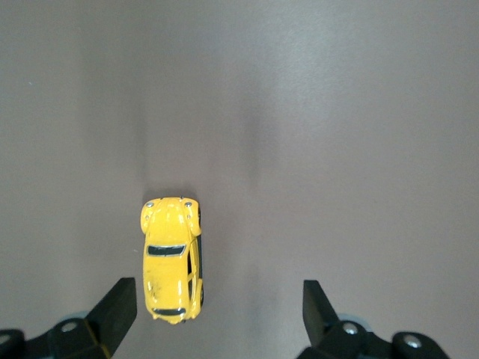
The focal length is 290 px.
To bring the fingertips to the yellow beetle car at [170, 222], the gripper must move 4.3 cm to the left, 2.1 cm up and 6.2 cm forward.
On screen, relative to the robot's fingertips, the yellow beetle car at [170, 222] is higher.
